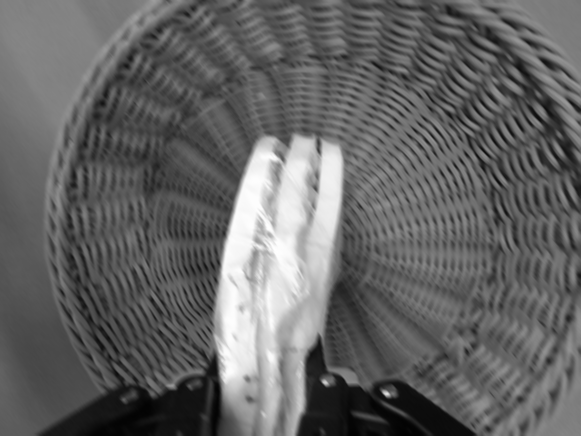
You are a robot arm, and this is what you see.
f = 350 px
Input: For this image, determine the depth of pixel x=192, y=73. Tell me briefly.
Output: The range from the camera to pixel x=192, y=73 is 202 millimetres.
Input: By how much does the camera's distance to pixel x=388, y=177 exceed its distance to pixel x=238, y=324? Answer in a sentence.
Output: The depth of pixel x=388, y=177 exceeds that of pixel x=238, y=324 by 84 millimetres.
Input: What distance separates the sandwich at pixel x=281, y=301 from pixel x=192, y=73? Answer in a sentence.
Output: The segment joining the sandwich at pixel x=281, y=301 and pixel x=192, y=73 has a length of 144 millimetres.
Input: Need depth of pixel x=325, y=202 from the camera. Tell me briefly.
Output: The depth at pixel x=325, y=202 is 165 millimetres.
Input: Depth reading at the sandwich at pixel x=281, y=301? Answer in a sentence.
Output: The camera's distance to the sandwich at pixel x=281, y=301 comes out to 135 millimetres.
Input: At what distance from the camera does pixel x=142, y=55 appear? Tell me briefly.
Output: The camera is separated from pixel x=142, y=55 by 181 millimetres.
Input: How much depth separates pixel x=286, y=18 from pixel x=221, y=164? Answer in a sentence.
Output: The camera's distance to pixel x=221, y=164 is greater than its distance to pixel x=286, y=18 by 33 millimetres.
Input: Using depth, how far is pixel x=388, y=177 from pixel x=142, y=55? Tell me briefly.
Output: The straight-line distance between pixel x=388, y=177 and pixel x=142, y=55 is 152 millimetres.
